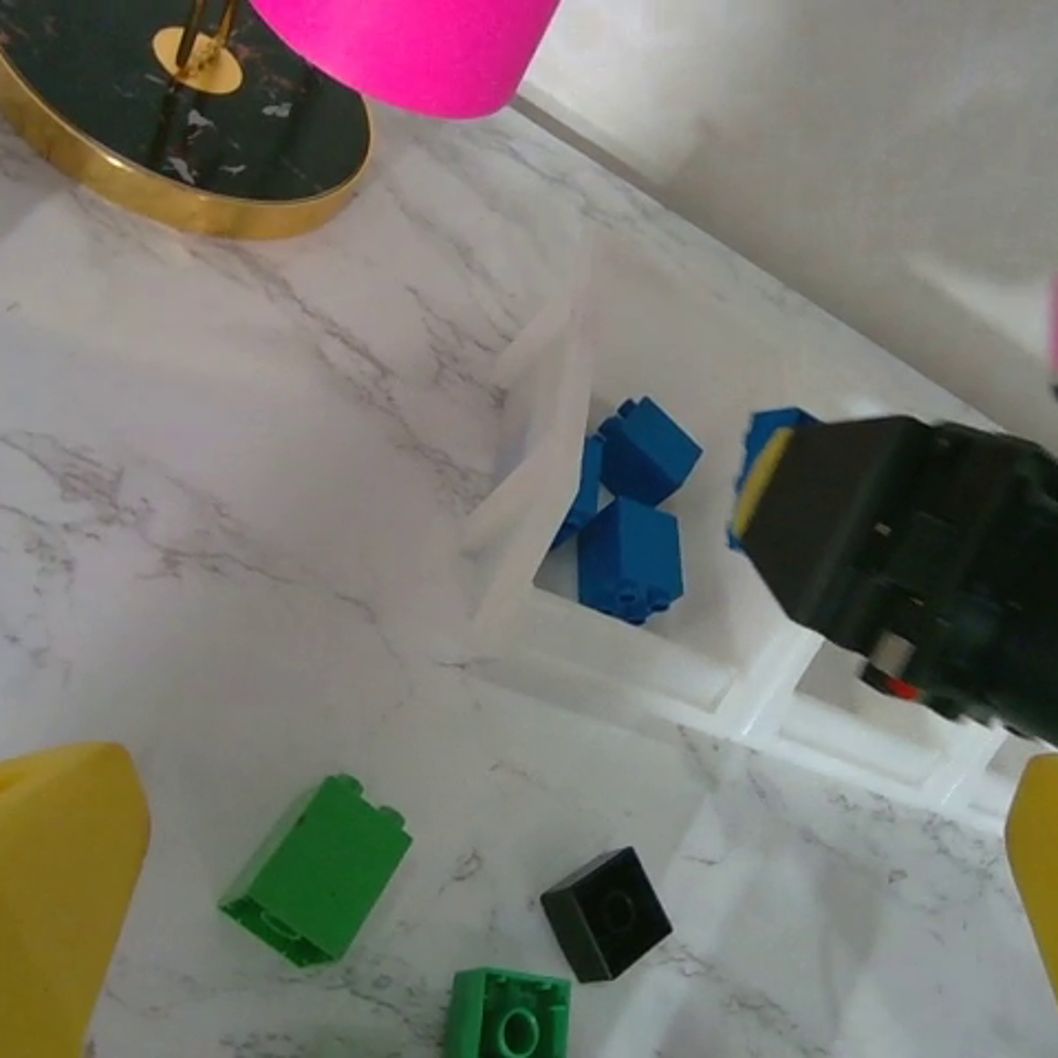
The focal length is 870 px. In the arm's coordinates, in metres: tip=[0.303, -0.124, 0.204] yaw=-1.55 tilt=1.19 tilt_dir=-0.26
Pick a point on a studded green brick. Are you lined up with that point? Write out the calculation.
Studded green brick: pixel (510, 1021)
Where the gripper would land if lowered straight down: (166, 959)
Offset right in the image ≈ 0.099 m
Offset up in the image ≈ -0.011 m
Image right, in the arm's axes = (cos(yaw), sin(yaw)) = (cos(-1.55), sin(-1.55)) = (0.021, -1.000)
Image up, in the arm's axes = (-sin(yaw), cos(yaw)) = (1.000, 0.021)
Move = offset right × image right + offset up × image up = 0.099 × (0.021, -1.000) + (-0.011) × (1.000, 0.021) = (-0.009, -0.099) m
New position = tip + move = (0.303, -0.124) + (-0.009, -0.099) = (0.294, -0.223) m
Length of the move = √((-0.009)² + (-0.099)²) = 0.099 m
Lined up (within 0.02 m)? 0.099 ≥ 0.02, so no
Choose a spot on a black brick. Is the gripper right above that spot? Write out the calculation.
Black brick: pixel (609, 909)
Where the gripper would land if lowered straight down: (166, 959)
Offset right in the image ≈ 0.133 m
Offset up in the image ≈ 0.024 m
Image right, in the arm's axes = (cos(yaw), sin(yaw)) = (cos(-1.55), sin(-1.55)) = (0.021, -1.000)
Image up, in the arm's axes = (-sin(yaw), cos(yaw)) = (1.000, 0.021)
Move = offset right × image right + offset up × image up = 0.133 × (0.021, -1.000) + 0.024 × (1.000, 0.021) = (0.027, -0.132) m
New position = tip + move = (0.303, -0.124) + (0.027, -0.132) = (0.330, -0.256) m
Length of the move = √(0.027² + (-0.132)²) = 0.135 m
Lined up (within 0.02 m)? 0.135 ≥ 0.02, so no
